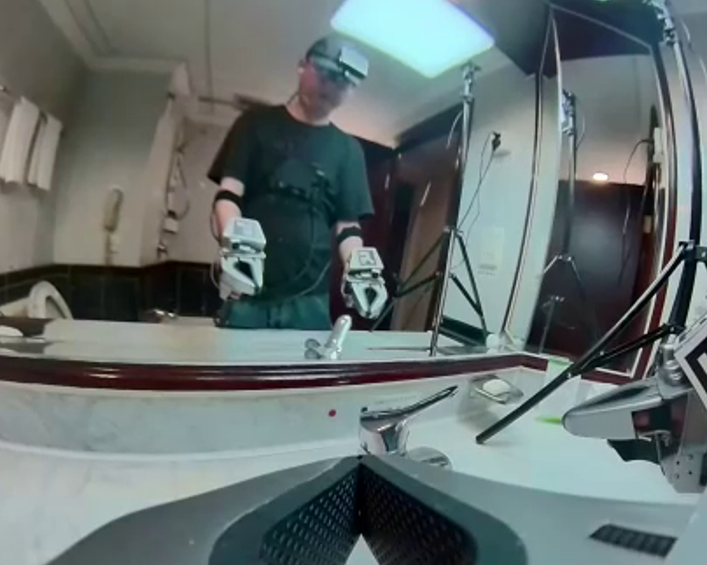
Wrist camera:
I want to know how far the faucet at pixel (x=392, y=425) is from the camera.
Its depth is about 0.258 m.
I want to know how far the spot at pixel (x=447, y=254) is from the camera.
Its depth is about 0.751 m.
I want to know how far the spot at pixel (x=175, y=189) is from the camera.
Its depth is about 1.797 m.
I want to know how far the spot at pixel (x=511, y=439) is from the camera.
Its depth is about 0.399 m.
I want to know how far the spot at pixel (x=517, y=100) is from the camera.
Its depth is about 0.968 m.
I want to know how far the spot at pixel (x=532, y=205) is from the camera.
Its depth is about 0.843 m.
